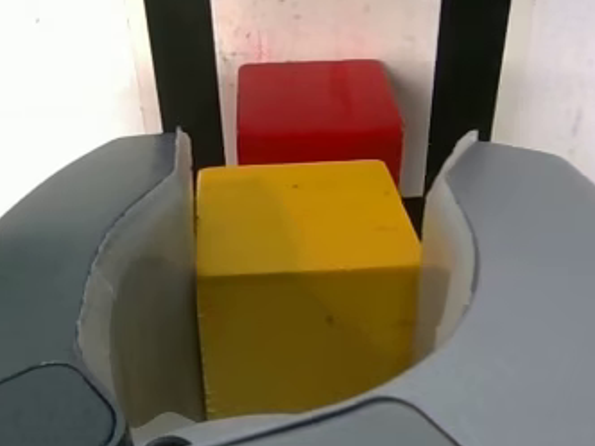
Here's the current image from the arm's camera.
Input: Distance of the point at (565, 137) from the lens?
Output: About 21.9 cm.
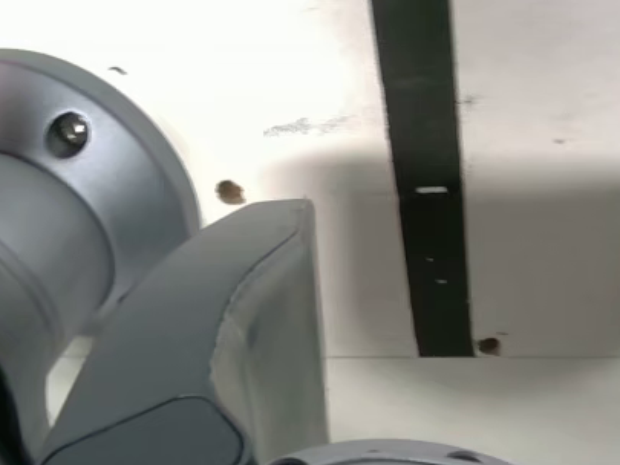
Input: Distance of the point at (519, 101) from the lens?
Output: About 15.9 cm.
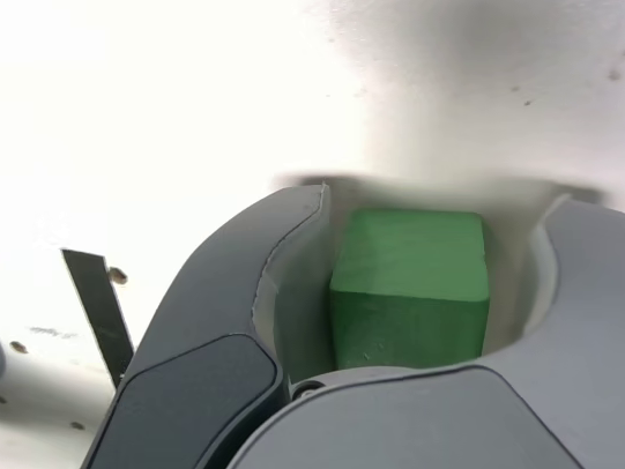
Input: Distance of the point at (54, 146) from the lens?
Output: About 15.9 cm.
